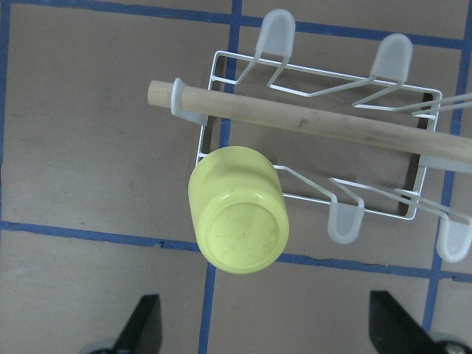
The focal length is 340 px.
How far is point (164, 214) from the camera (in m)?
0.366
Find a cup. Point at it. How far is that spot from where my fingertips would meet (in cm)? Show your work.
Where the fingertips would meet: pixel (263, 303), depth ≈ 16.0 cm
Cup: pixel (240, 219), depth ≈ 20.1 cm
Forward = object depth - fingertip depth = 20.1 - 16.0 = 4.1 cm
Right of the fingertips ≈ -1.1 cm
Down from the fingertips ≈ -3.4 cm
Total distance = √(forward² + right² + down²) = √(4.1² + (-1.1)² + (-3.4)²) = 5.4 cm
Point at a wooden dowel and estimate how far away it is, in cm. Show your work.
Location: (289, 117)
Edges: (325, 135), (329, 112)
Size in pixels = √((329 - 325)² + (135 - 112)²) = 23 px
True size ≈ 1.3 cm
Distance = focal length · true size / size in pixels = 340 · 1.3 / 23 = 19.2 cm
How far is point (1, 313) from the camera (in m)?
0.379
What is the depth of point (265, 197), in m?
0.202
